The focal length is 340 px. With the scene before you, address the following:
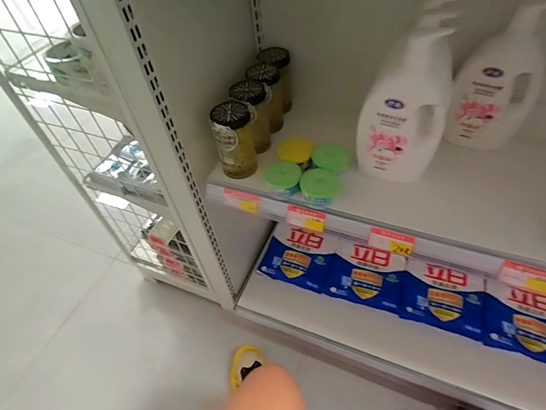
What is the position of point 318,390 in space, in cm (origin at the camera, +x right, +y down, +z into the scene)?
(12.5, 51.4, 94.9)

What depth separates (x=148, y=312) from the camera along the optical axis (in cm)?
122.0

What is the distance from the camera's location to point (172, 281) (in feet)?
3.836

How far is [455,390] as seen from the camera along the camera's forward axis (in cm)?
87.6

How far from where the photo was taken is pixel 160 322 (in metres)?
1.177

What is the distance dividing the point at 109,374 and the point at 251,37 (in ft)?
3.534

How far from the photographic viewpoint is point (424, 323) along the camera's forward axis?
0.925m

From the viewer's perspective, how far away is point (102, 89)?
58.0cm

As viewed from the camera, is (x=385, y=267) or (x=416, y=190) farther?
(x=385, y=267)

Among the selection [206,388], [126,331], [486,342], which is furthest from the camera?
[126,331]

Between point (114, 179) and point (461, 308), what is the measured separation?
939mm

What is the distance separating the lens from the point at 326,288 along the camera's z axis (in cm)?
101.5

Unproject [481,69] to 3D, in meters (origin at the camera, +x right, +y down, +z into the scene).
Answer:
(0.347, -0.225, 0.568)

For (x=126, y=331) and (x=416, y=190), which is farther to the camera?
(x=126, y=331)

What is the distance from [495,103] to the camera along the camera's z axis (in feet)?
1.917

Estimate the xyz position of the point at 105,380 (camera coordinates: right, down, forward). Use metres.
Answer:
(-0.529, 0.554, 1.079)

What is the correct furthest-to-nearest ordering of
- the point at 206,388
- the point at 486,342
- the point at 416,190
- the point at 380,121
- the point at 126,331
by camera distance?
the point at 126,331 → the point at 206,388 → the point at 486,342 → the point at 416,190 → the point at 380,121

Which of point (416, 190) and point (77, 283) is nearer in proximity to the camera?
point (416, 190)

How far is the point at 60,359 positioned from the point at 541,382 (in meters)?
1.386

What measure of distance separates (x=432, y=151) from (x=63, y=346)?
1.265m

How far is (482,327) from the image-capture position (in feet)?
2.904

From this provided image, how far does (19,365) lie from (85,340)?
0.208 m

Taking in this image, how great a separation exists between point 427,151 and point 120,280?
3.842 ft
